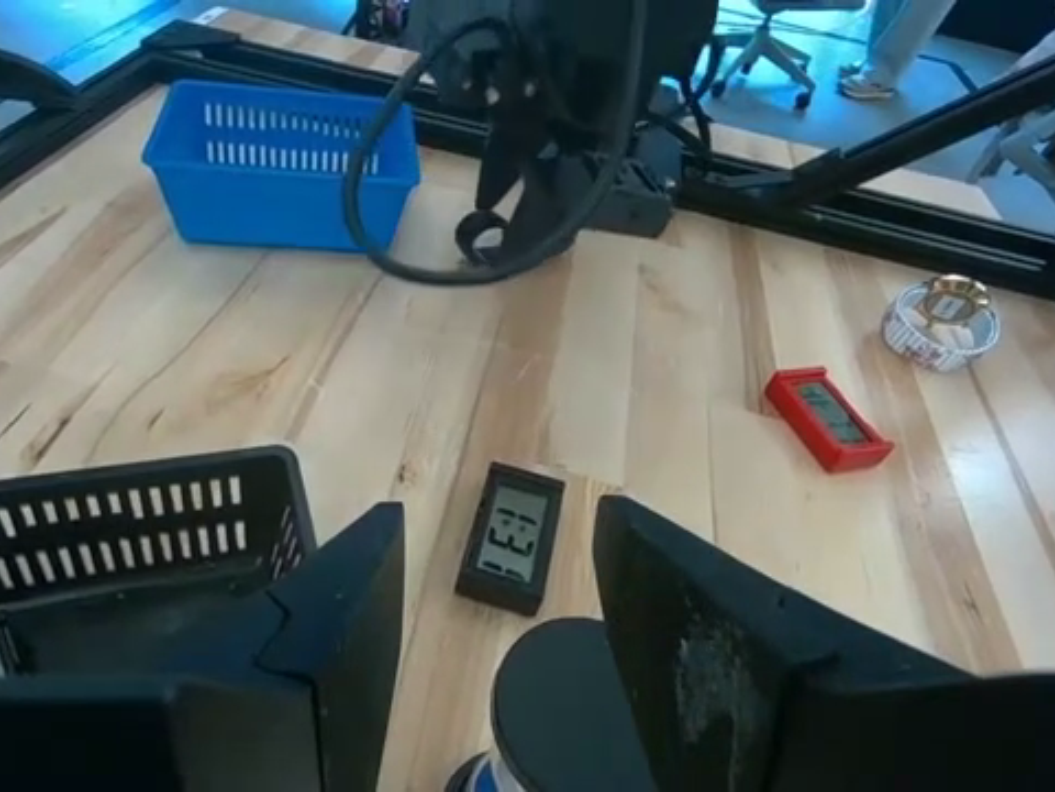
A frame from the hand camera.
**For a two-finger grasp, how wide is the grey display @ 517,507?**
2.3 cm

